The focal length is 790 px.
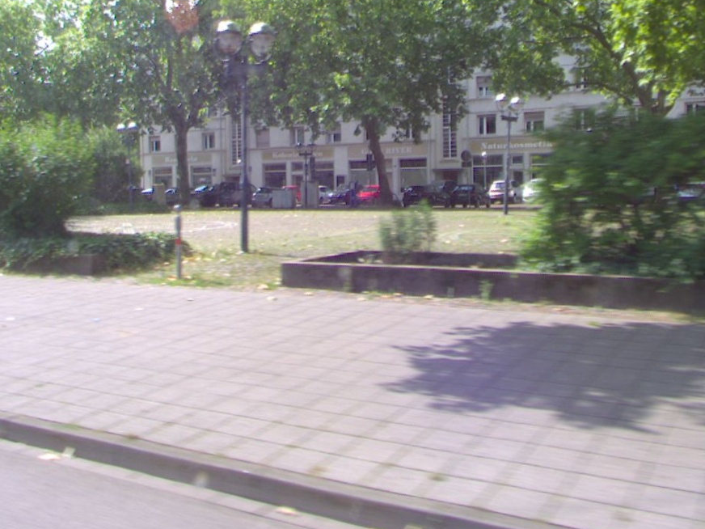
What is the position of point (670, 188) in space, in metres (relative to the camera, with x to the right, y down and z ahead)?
(3.57, -0.83, 9.05)

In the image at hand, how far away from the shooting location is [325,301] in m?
9.10

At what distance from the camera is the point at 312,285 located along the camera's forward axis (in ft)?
32.5

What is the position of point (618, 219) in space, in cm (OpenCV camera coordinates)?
(282, -47, 857)

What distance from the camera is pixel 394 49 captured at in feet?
129

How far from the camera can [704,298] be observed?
778 cm

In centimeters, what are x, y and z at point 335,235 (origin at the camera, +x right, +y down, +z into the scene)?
(-39, -62, 1760)

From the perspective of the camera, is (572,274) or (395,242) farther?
(395,242)

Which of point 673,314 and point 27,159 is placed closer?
point 673,314

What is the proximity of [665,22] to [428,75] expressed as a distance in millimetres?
23703

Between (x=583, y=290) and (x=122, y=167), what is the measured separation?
30.2 m

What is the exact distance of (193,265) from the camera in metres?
12.5

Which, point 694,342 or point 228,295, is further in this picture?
point 228,295

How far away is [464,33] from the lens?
44.3m

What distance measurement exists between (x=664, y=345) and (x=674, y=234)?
6.65ft

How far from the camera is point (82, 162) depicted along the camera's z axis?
1280 centimetres

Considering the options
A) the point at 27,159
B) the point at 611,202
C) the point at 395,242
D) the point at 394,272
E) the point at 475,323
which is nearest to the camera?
the point at 475,323

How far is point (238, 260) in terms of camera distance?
12.9 meters

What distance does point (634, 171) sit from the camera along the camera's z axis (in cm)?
821

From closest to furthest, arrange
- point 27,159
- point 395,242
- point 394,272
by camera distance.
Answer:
point 394,272, point 395,242, point 27,159

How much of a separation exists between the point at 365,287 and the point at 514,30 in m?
29.4

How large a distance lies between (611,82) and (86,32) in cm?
3176

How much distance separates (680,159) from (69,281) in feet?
26.5
